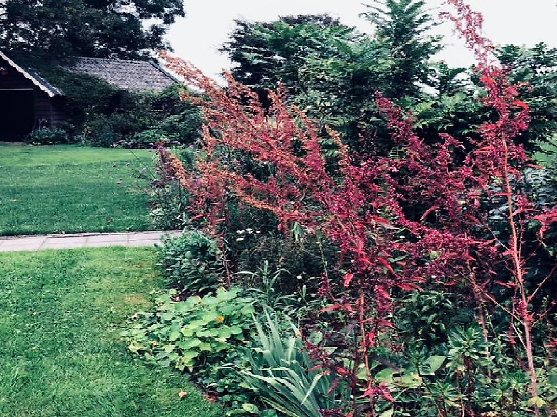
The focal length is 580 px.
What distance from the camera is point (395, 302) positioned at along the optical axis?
3.42 metres

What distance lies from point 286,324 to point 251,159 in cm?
282

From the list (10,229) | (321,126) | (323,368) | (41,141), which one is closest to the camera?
(323,368)

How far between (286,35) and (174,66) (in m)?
3.86

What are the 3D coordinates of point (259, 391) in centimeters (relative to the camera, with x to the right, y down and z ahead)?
(-10, 97, 306)

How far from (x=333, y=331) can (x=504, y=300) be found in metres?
1.27

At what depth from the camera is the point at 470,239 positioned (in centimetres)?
244

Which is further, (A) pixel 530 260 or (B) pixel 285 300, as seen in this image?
(B) pixel 285 300

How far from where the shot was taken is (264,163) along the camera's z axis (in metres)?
6.19

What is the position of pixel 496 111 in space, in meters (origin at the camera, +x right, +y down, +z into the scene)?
(2.02, -0.90, 5.41)

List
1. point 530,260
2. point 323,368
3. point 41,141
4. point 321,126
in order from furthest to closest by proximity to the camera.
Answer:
point 41,141 → point 321,126 → point 530,260 → point 323,368

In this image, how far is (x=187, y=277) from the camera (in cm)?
488

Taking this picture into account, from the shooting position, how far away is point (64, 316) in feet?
14.3

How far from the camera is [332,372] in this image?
2.59 m

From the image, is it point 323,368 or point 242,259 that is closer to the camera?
point 323,368

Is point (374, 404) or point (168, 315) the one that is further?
point (168, 315)

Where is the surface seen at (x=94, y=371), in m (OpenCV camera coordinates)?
(-1.12, 0.99, 3.50)

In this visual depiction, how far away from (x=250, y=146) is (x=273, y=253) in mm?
1612

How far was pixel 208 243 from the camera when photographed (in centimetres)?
518

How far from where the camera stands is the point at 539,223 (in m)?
3.45

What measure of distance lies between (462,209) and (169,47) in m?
34.6

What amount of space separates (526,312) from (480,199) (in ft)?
4.26

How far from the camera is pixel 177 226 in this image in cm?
699
